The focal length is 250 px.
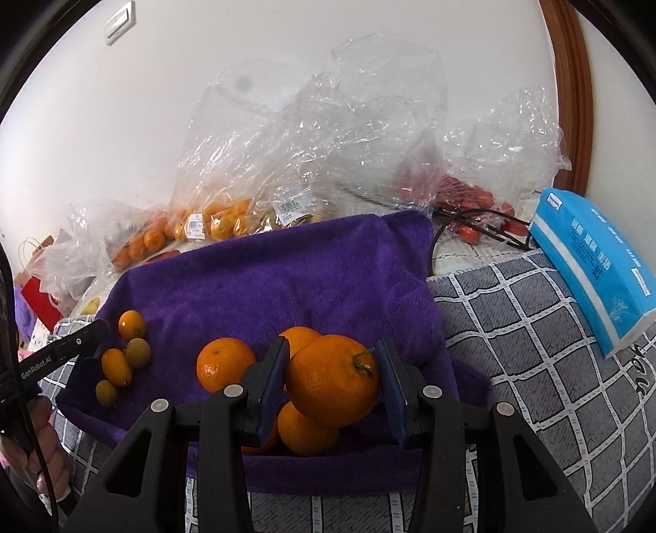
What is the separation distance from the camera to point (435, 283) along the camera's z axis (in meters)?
0.20

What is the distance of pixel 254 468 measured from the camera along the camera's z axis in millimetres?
89

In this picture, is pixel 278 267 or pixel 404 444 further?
pixel 278 267

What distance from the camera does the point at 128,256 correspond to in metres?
0.34

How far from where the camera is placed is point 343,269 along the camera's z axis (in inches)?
8.81

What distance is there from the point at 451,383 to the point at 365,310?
0.09 m

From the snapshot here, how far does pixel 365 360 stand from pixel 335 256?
0.478 feet

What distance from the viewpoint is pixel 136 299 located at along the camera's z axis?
0.24 m

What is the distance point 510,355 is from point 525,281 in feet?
0.23

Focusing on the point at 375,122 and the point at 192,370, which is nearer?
the point at 192,370

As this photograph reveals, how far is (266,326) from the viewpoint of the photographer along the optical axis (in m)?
0.19

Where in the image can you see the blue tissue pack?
(593, 265)

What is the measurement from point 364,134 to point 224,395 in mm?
230

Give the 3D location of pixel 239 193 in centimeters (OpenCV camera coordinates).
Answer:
(-13.1, -12.0, 32.3)

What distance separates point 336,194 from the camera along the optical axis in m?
0.27

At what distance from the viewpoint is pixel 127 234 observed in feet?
1.01

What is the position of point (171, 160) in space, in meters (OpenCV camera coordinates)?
(-0.292, -0.214, 0.351)

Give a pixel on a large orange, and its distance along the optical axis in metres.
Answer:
(332,378), 0.092 metres

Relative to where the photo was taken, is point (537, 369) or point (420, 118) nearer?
point (537, 369)
